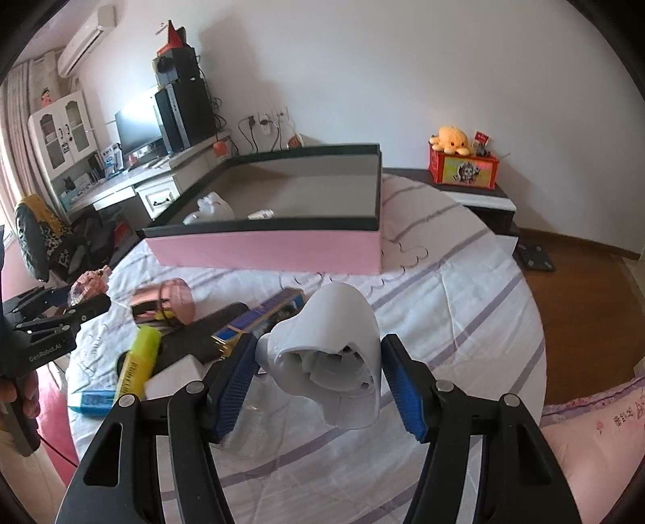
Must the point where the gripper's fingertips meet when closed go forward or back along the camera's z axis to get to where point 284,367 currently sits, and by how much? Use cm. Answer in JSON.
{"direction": "back", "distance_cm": 3.0}

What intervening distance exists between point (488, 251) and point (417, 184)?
0.168m

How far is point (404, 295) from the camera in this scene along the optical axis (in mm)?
194

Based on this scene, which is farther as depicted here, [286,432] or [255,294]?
[255,294]

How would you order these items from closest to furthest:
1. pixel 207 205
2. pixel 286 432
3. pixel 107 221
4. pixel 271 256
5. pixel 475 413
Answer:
1. pixel 475 413
2. pixel 286 432
3. pixel 271 256
4. pixel 207 205
5. pixel 107 221

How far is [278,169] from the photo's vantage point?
403mm

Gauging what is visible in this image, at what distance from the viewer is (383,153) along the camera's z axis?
1158mm

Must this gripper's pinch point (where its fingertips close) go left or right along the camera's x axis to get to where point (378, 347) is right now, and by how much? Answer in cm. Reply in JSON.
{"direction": "right", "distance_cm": 2.5}

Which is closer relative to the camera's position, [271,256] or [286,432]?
[286,432]

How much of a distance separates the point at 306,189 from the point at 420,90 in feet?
3.452

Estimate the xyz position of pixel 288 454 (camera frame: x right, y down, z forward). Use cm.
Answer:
(-1.7, 10.5, 11.9)

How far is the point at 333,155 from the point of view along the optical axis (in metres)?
0.367

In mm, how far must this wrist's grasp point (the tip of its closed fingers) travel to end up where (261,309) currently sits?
69

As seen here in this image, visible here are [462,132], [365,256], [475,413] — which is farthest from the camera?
[462,132]

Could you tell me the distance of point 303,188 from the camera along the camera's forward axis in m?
0.368

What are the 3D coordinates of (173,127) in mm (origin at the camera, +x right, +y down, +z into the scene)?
(-697, -724, 901)

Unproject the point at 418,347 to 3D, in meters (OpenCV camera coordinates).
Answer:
(0.070, 0.050, 0.158)

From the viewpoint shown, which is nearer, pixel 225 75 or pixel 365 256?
pixel 365 256

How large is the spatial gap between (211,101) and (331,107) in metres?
0.697

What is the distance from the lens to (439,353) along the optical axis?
151mm

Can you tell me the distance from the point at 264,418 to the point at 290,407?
18 mm

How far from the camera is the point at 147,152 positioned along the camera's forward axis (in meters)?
1.298

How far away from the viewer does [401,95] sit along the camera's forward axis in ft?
3.018

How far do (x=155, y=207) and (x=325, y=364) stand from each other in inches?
49.66

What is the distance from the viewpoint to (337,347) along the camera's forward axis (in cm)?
8.6

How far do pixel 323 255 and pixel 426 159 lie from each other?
1.223 metres

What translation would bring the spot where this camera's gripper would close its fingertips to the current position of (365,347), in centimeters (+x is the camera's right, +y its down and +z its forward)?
(1.7, -0.9, -3.7)
